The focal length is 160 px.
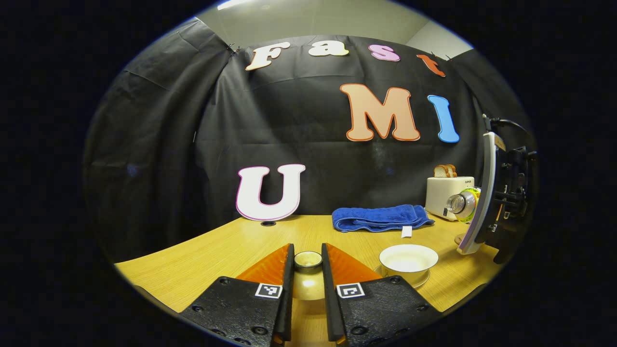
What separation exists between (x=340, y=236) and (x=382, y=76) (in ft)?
2.666

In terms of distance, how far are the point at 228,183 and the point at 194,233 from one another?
31.3 cm

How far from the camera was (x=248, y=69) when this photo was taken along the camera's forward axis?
0.670 metres

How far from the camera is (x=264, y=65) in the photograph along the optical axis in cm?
66.0

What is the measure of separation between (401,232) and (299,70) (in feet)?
2.932

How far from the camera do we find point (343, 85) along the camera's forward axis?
1.903ft

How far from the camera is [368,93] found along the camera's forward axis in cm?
56.2

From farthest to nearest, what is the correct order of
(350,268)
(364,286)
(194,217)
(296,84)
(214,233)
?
(296,84)
(194,217)
(214,233)
(350,268)
(364,286)

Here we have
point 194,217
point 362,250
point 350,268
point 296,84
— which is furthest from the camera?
point 296,84

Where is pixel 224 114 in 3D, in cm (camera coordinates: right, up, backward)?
(-40.6, 33.6, -62.0)

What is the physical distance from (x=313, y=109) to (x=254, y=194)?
0.480 metres

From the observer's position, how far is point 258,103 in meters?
0.665

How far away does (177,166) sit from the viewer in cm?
46.1

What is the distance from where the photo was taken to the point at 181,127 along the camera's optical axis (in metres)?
0.465

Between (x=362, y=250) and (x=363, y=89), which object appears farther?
(x=363, y=89)

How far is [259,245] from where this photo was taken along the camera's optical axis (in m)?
0.312

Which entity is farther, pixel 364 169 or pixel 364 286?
pixel 364 169

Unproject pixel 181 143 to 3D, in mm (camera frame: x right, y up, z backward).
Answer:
(-531, 149, -474)

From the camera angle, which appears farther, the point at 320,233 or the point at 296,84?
the point at 296,84

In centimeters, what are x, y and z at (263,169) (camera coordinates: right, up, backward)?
(-19.6, 2.8, -65.5)

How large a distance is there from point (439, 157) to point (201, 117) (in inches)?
43.83

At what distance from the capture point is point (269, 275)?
8.1 cm

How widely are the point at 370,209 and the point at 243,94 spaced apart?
2.859 ft
